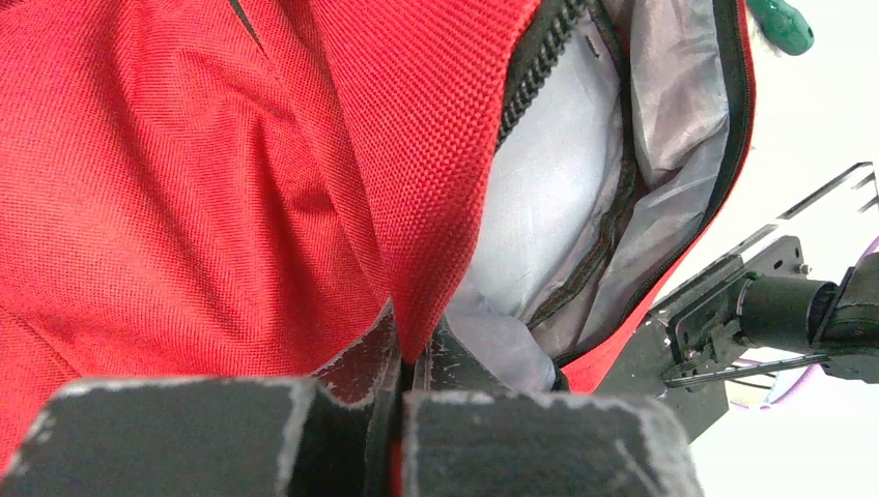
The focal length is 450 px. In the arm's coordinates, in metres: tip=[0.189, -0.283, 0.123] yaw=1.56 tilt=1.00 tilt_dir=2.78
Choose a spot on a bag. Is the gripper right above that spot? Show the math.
Bag: pixel (248, 140)
Where the gripper would land: (370, 294)
Error right in the picture ≈ -0.049 m
Error up in the picture ≈ 0.061 m
Picture right, in the arm's axes = (cos(yaw), sin(yaw)) = (cos(1.56), sin(1.56)) = (0.011, 1.000)
Picture up, in the arm's axes = (-sin(yaw), cos(yaw)) = (-1.000, 0.011)
Move = error right × picture right + error up × picture up = -0.049 × (0.011, 1.000) + 0.061 × (-1.000, 0.011) = (-0.062, -0.048) m
Goal = tip + move = (0.189, -0.283) + (-0.062, -0.048) = (0.127, -0.331) m
Distance to move = √((-0.062)² + (-0.048)²) = 0.078 m
Lined up (within 0.02 m)? 0.078 ≥ 0.02, so no
